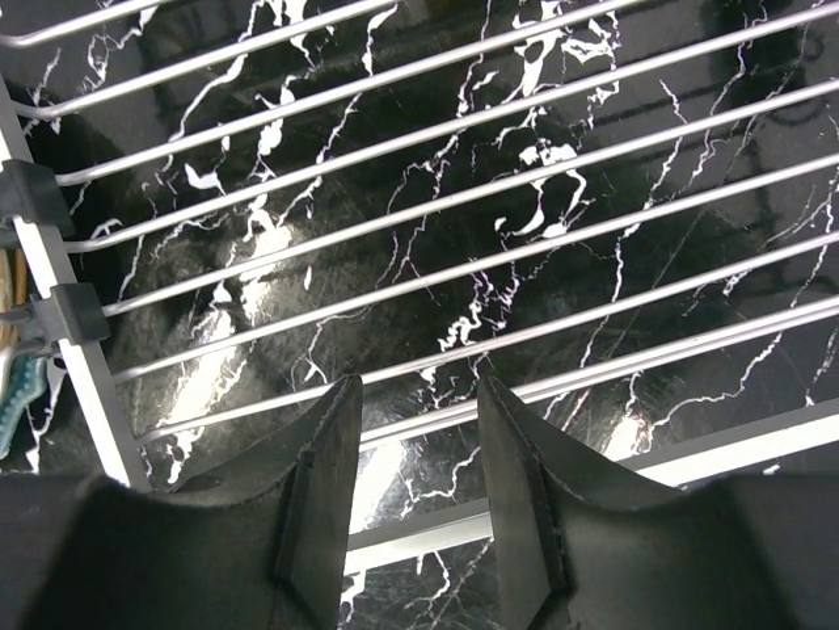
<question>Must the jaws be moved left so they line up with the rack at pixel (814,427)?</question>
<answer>No</answer>
